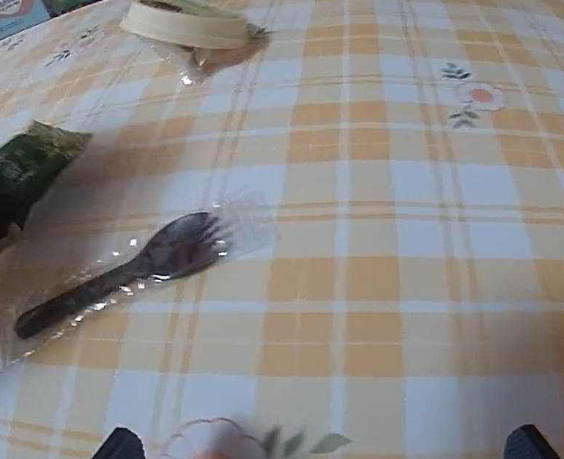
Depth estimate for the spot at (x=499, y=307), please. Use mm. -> 148 mm
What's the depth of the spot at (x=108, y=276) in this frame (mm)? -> 184 mm
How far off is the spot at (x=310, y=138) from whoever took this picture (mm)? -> 222 mm
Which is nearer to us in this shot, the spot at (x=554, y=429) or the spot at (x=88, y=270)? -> the spot at (x=554, y=429)
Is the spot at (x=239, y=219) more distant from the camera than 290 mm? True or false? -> false
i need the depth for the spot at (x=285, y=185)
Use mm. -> 203 mm
